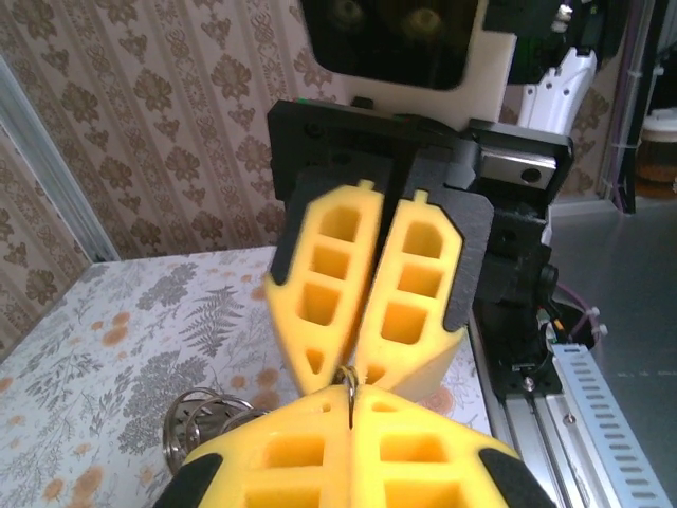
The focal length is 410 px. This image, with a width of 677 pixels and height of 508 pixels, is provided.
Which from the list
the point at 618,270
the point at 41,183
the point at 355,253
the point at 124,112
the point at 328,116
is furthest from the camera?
the point at 41,183

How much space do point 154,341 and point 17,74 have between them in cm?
51.8

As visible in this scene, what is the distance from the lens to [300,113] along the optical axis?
13.5cm

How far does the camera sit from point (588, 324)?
51.1cm

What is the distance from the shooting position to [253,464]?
63mm

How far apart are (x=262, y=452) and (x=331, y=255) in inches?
2.32

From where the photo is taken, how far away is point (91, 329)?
66.6 cm

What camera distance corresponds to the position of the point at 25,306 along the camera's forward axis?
72.7cm

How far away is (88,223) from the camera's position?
85.3cm

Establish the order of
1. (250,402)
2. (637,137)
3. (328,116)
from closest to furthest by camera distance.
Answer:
(328,116)
(250,402)
(637,137)

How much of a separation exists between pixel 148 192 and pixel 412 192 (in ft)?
2.66

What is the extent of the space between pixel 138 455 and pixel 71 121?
0.60 meters

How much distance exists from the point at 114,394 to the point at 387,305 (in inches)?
22.33

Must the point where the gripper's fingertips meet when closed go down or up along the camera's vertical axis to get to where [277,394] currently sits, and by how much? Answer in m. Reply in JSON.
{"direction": "down", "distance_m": 0.137}

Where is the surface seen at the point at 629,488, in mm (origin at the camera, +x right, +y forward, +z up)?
(255, 361, -207)

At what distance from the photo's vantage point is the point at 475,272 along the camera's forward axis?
0.11m

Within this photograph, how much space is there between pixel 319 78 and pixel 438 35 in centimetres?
61.3

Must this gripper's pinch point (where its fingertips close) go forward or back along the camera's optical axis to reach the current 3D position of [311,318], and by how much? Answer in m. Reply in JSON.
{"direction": "forward", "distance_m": 0.026}

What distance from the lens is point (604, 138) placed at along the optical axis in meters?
0.68

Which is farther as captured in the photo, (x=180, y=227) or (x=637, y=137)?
(x=180, y=227)

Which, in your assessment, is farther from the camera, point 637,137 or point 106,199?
point 106,199

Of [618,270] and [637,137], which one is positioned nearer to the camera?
[618,270]

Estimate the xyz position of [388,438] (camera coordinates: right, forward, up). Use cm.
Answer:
(0.8, 7.1, -3.2)

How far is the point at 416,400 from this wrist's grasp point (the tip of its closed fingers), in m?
0.03

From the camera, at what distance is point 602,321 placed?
517 millimetres

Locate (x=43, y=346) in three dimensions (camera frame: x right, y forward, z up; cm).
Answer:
(-47.6, 65.1, -14.7)

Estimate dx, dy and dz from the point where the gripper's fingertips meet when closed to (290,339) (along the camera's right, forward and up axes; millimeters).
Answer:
(-15, 13, 12)
